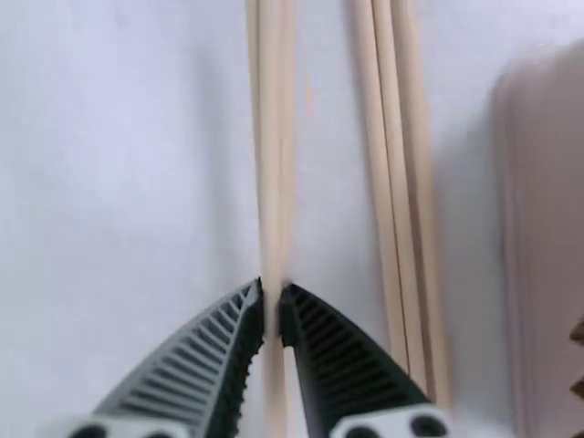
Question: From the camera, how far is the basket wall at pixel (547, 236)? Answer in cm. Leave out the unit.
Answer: 13.1

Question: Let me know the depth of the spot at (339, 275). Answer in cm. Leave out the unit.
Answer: 15.1

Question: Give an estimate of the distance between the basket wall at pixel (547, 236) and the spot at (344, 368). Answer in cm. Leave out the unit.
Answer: 8.3

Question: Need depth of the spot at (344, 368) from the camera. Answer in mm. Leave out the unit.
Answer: 94

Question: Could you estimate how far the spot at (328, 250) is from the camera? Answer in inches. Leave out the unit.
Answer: 5.9

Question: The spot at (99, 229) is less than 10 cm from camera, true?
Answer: No.

